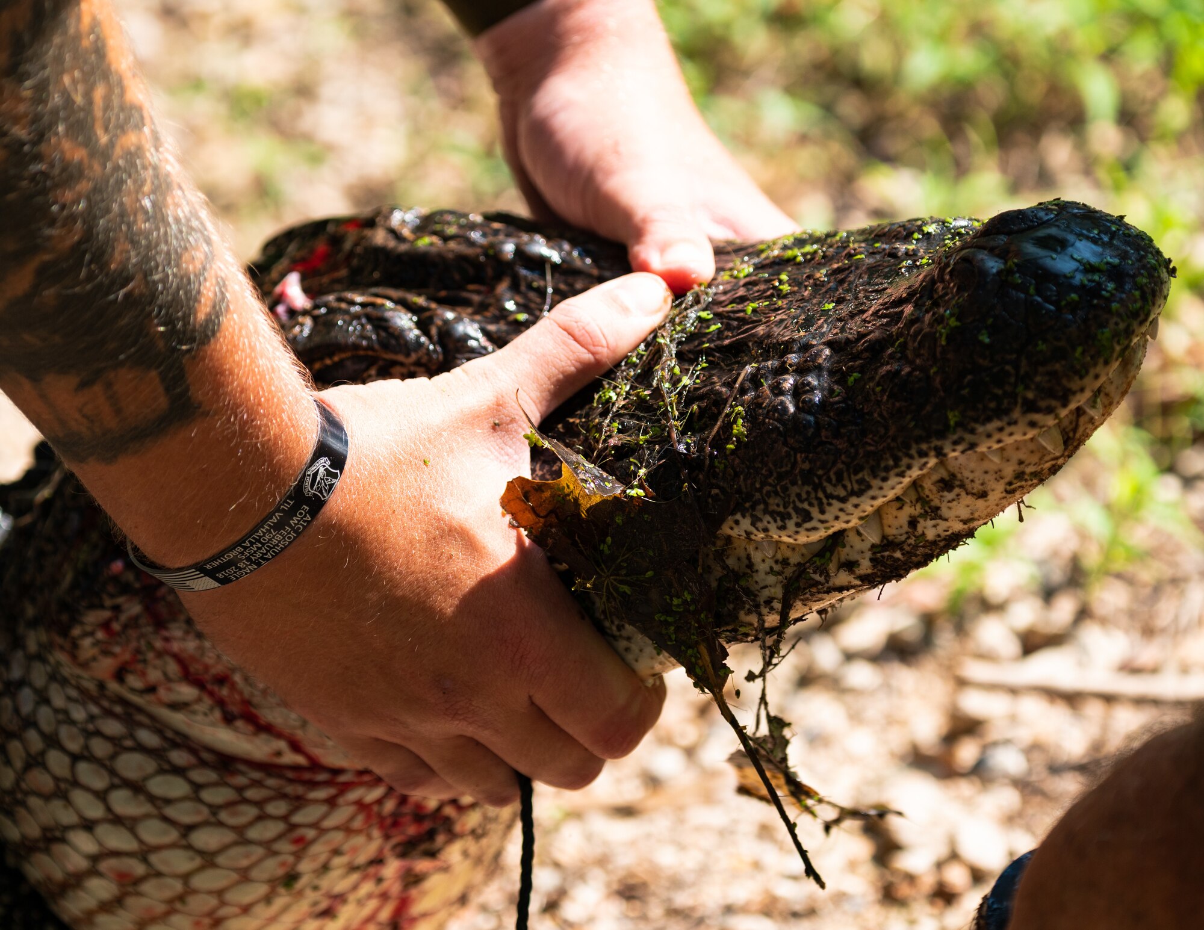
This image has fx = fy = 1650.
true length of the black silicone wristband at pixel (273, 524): 6 cm.
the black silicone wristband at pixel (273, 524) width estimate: 1 cm.
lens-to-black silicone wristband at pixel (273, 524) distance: 46 cm.
